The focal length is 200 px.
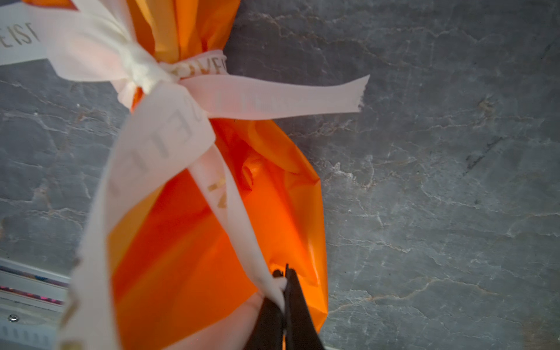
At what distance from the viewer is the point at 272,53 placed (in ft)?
0.42

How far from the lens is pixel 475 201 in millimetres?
168

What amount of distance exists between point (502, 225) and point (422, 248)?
0.07m

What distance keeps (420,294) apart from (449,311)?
46 mm

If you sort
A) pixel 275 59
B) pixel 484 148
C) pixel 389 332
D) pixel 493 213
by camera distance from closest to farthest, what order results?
1. pixel 275 59
2. pixel 484 148
3. pixel 493 213
4. pixel 389 332

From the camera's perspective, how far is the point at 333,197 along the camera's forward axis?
167mm

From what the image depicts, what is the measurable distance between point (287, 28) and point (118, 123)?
0.14 m

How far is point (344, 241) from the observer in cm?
18.3

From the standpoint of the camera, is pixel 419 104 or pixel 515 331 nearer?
pixel 419 104

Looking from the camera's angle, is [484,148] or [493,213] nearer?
[484,148]

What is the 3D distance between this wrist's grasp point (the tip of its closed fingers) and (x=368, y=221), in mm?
112

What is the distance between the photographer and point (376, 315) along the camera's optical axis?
219 mm

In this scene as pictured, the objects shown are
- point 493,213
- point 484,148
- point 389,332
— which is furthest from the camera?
point 389,332

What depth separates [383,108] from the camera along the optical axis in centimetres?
14.1

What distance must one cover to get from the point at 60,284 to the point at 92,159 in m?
0.15

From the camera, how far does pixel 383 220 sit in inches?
6.88

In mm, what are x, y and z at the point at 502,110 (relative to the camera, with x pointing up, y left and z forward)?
(39, -158, 141)

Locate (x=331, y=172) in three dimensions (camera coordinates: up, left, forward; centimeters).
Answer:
(-0.3, -3.9, 15.9)

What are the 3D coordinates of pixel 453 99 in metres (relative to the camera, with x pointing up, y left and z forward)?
(0.045, -0.121, 0.139)

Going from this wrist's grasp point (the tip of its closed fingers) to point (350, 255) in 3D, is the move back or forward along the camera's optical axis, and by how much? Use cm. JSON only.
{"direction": "forward", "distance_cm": 9.4}

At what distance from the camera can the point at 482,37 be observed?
0.13 m

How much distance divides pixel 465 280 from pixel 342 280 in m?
0.13

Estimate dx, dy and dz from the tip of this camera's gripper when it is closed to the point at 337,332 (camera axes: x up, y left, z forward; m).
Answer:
(-0.129, -0.064, 0.135)

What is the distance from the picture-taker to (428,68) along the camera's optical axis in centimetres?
13.2

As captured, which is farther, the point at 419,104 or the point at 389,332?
the point at 389,332

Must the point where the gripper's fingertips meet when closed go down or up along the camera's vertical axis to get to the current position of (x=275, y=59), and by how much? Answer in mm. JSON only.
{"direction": "up", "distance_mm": 118}
